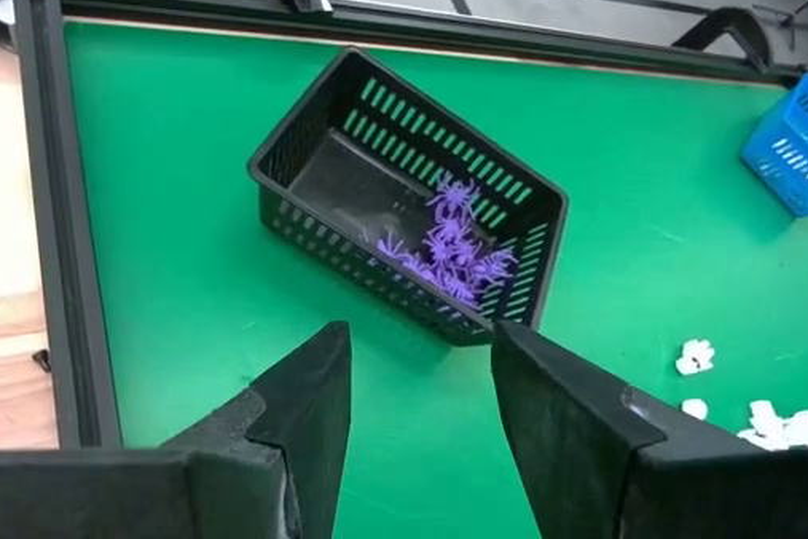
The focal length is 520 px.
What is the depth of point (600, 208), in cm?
40.2
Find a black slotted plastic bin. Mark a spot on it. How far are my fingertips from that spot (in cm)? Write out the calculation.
Where the fingertips would meet: pixel (422, 348), depth ~ 11.0 cm
Black slotted plastic bin: pixel (357, 155), depth ~ 31.3 cm
Ahead = object depth - fingertip depth = 31.3 - 11.0 = 20.3 cm
Right of the fingertips ~ -2.0 cm
Down from the fingertips ~ -8.1 cm
Straight-line distance = sqrt(ahead**2 + right**2 + down**2) = sqrt(20.3**2 + (-2.0)**2 + (-8.1)**2) = 21.9 cm
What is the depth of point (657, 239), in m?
0.416
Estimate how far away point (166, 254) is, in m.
0.237
